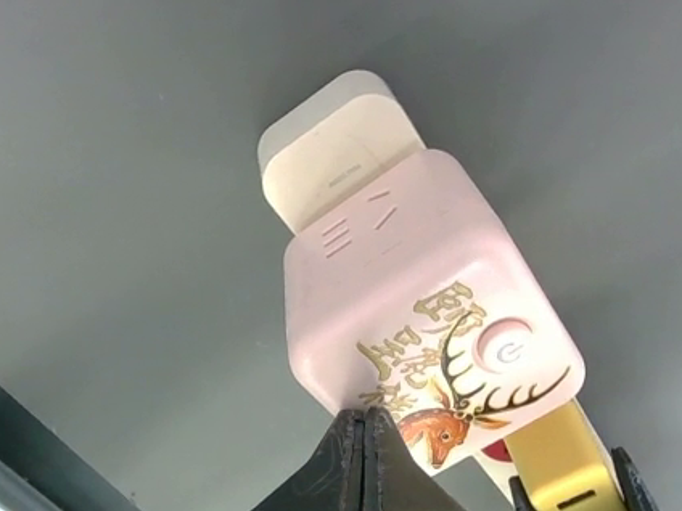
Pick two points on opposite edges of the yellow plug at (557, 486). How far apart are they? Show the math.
True span ≈ 2.9 cm
Endpoints: (530, 500), (609, 461)
Apparent span = sqrt((609 - 530)^2 + (500 - 461)^2) = 88 px
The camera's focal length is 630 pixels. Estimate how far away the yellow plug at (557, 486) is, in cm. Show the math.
Depth = focal length * true span / apparent span = 630 * 2.9 / 88 = 20.8 cm
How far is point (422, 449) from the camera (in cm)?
15.1
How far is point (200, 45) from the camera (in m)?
0.177
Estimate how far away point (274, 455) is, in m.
0.264
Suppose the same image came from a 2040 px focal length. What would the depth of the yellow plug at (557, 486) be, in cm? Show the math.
Depth = focal length * true span / apparent span = 2040 * 2.9 / 88 = 67.2 cm
